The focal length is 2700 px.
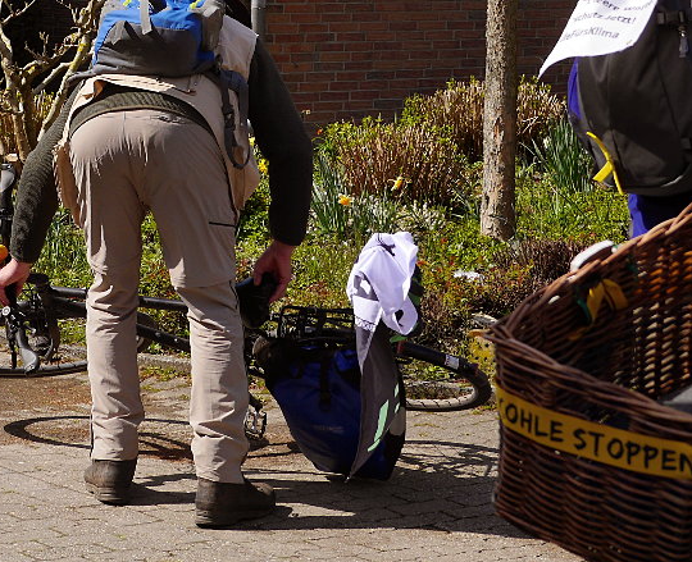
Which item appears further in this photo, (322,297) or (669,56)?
(322,297)

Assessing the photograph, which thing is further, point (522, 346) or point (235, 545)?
point (235, 545)

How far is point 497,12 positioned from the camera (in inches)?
589

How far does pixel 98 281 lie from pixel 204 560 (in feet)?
4.44

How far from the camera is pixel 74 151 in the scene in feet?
29.3

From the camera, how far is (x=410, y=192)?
59.8 feet

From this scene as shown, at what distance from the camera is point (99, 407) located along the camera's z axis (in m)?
9.52

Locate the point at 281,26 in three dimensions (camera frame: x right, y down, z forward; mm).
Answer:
(-548, -2159, 22877)

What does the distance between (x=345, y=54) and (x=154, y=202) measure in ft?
48.8

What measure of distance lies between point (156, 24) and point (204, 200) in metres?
0.59

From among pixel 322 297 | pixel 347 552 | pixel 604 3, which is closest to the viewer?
pixel 604 3

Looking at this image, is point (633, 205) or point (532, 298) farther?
point (633, 205)

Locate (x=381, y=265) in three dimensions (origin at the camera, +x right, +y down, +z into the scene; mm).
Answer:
(124, -54, 9486)

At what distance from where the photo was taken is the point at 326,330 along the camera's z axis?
32.1 feet

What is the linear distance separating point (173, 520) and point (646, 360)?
3.53 metres

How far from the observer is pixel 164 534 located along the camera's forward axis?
8848mm

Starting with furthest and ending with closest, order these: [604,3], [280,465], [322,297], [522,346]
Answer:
[322,297]
[280,465]
[604,3]
[522,346]

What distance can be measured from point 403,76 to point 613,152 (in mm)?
17604

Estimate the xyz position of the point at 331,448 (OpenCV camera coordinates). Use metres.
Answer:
(-0.05, 0.60, 9.63)

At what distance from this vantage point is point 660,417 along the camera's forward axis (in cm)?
448

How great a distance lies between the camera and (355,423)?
948cm

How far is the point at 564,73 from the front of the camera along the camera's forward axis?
2563 centimetres

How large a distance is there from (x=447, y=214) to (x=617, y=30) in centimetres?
1165
